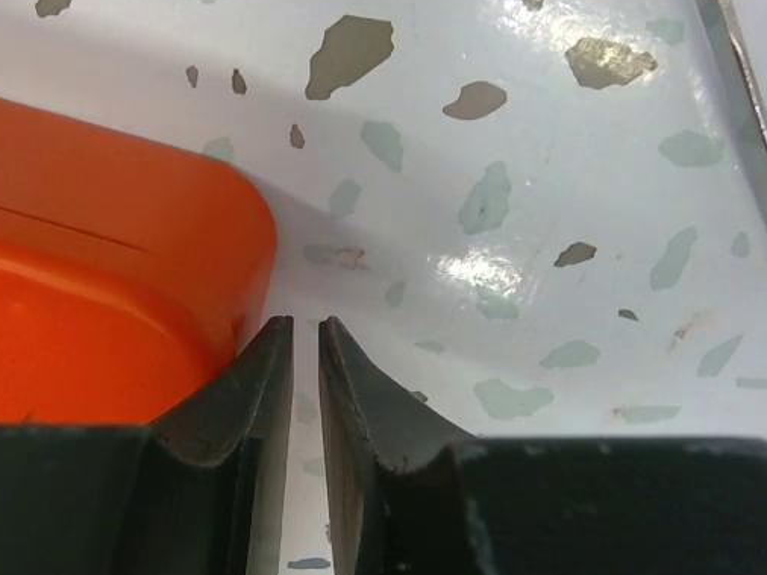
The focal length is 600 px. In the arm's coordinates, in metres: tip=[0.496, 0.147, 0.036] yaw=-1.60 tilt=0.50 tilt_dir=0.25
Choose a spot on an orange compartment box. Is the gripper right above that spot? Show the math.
Orange compartment box: at (18, 264)
Where the gripper would land: (312, 288)
Gap right in the picture ≈ -0.041 m
Gap up in the picture ≈ 0.034 m
Picture right, in the arm's axes = (cos(yaw), sin(yaw)) = (cos(-1.60), sin(-1.60)) = (-0.029, -1.000)
Picture up, in the arm's axes = (-sin(yaw), cos(yaw)) = (1.000, -0.029)
Move = gap right × picture right + gap up × picture up = -0.041 × (-0.029, -1.000) + 0.034 × (1.000, -0.029) = (0.035, 0.040) m
Target = tip + move = (0.496, 0.147) + (0.035, 0.040) = (0.531, 0.187) m
Length of the move = √(0.035² + 0.040²) = 0.053 m
Lined up (within 0.02 m)? 0.053 ≥ 0.02, so no
